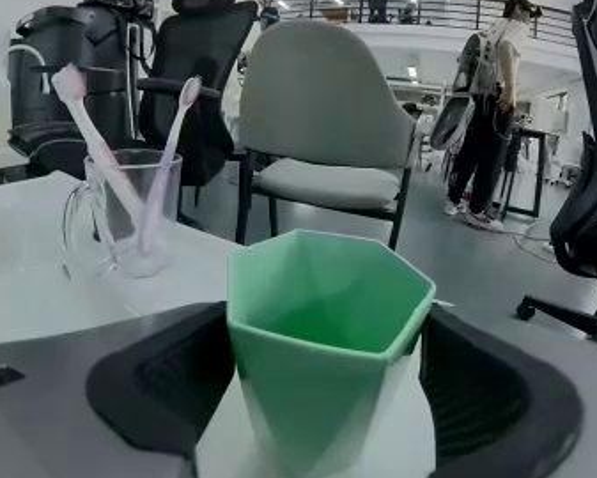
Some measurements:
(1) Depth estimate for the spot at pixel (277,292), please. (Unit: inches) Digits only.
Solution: 4.3
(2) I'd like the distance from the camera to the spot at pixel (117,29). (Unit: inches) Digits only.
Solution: 33.7
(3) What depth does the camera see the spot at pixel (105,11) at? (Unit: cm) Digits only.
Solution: 77.2
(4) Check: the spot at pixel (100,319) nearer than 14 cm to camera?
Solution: No.
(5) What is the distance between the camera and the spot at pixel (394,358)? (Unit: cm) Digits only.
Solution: 6.5
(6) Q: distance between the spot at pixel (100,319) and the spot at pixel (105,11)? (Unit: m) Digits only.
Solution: 1.377
